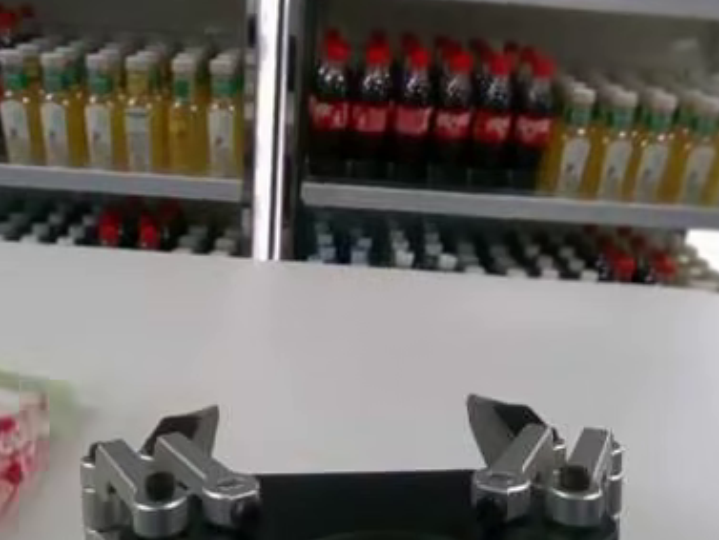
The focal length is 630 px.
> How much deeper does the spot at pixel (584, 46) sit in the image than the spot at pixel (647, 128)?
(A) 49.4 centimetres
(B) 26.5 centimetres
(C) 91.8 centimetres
(B) 26.5 centimetres
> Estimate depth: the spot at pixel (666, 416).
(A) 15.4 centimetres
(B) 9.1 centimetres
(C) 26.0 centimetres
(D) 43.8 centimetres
(D) 43.8 centimetres
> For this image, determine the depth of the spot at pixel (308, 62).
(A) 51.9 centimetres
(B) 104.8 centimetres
(B) 104.8 centimetres
